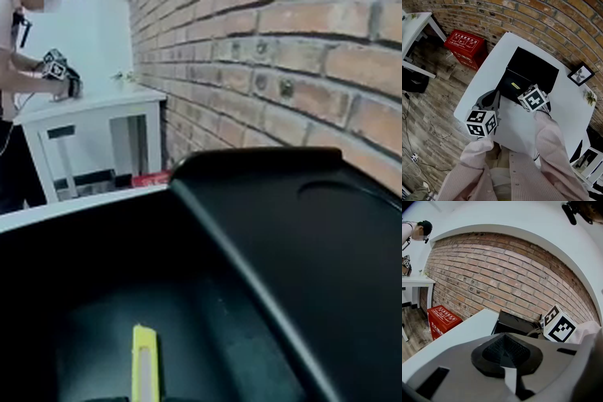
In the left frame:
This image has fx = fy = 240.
<question>Give the 3D distance separating point (x=378, y=295) and point (x=251, y=84). [centimeters] Roughly is fine. Use a full sentence.</question>
<answer>The vector from point (x=378, y=295) to point (x=251, y=84) has a length of 50 cm.</answer>
<question>what depth is point (x=113, y=57) at
[centimeters] Roughly is fine. Use a full sentence.</question>
<answer>In this image, the depth of point (x=113, y=57) is roughly 156 cm.</answer>
<question>distance point (x=113, y=57) and point (x=282, y=329)
[centimeters] Roughly is fine. Use a full sentence.</question>
<answer>The distance from point (x=113, y=57) to point (x=282, y=329) is 189 cm.</answer>
<question>Tell me the distance from the viewpoint to point (x=247, y=148). [centimeters] Roughly is fine. Use a full sentence.</question>
<answer>In this image, the depth of point (x=247, y=148) is roughly 16 cm.</answer>
